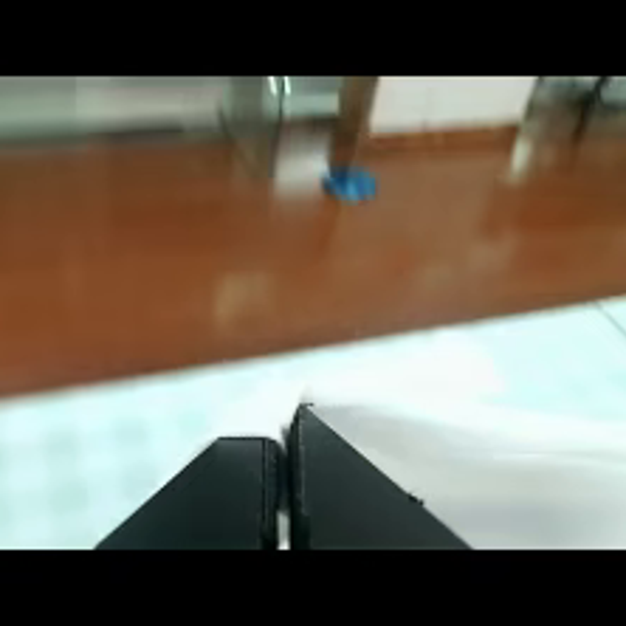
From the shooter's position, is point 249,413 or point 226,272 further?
point 226,272

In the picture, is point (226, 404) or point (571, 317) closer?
point (226, 404)

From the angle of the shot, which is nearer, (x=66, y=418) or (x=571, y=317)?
(x=66, y=418)

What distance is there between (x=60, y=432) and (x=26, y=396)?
0.087 metres

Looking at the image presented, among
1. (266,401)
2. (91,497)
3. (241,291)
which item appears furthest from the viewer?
(241,291)

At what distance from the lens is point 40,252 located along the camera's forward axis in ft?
3.539

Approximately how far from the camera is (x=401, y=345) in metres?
1.010

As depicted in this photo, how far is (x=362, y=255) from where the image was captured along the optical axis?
119.7 centimetres

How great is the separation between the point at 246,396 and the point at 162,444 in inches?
5.23

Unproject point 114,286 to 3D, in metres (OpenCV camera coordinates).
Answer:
(-0.307, -0.042, 1.040)

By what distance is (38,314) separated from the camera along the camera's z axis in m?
0.968

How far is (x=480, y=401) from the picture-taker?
37.20 inches

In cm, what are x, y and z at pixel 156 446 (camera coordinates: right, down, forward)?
(-18.6, 15.9, 79.7)

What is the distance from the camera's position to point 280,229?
1223 mm

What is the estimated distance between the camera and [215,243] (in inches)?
45.77

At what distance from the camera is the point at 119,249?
3.659ft

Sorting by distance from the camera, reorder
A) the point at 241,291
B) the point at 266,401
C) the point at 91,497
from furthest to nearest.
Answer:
the point at 241,291 > the point at 266,401 > the point at 91,497

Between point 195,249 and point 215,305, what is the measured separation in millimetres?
152

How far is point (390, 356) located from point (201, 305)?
0.296m

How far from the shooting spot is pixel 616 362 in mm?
1050

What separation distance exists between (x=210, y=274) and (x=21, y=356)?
32.3 cm

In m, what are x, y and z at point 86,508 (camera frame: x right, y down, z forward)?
(-0.244, 0.211, 0.719)

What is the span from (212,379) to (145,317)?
17.1 centimetres
